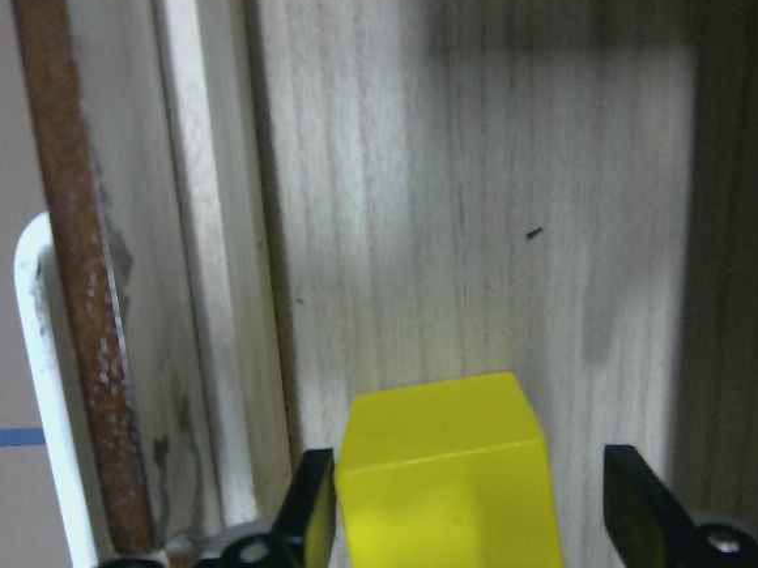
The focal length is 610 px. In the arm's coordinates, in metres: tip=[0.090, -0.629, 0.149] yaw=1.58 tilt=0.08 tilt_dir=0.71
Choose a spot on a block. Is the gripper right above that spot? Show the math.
Block: pixel (442, 479)
Going straight down, the gripper lands at: (468, 474)
Gap right in the picture ≈ -0.009 m
Gap up in the picture ≈ 0.011 m
Picture right, in the arm's axes = (cos(yaw), sin(yaw)) = (cos(1.58), sin(1.58)) = (-0.009, 1.000)
Picture up, in the arm's axes = (-sin(yaw), cos(yaw)) = (-1.000, -0.009)
Move = gap right × picture right + gap up × picture up = -0.009 × (-0.009, 1.000) + 0.011 × (-1.000, -0.009) = (-0.011, -0.009) m
Target = tip + move = (0.090, -0.629) + (-0.011, -0.009) = (0.079, -0.638) m
Length of the move = √((-0.011)² + (-0.009)²) = 0.014 m
Lined up (within 0.02 m)? 0.014 < 0.02, so yes
